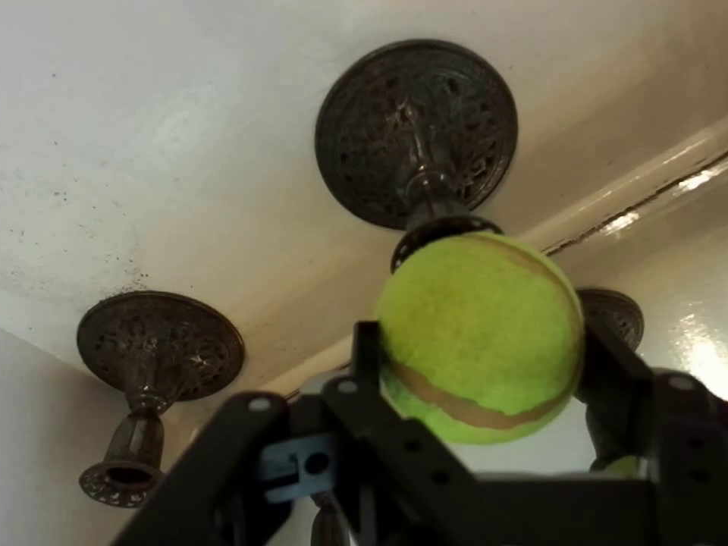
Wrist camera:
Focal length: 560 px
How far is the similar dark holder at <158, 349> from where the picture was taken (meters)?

0.314

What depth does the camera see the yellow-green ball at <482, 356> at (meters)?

0.146

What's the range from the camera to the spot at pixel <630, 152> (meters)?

0.264

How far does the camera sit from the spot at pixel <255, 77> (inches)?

9.1

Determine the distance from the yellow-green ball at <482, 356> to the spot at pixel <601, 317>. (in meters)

0.208

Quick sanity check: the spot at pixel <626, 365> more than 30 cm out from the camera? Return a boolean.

False

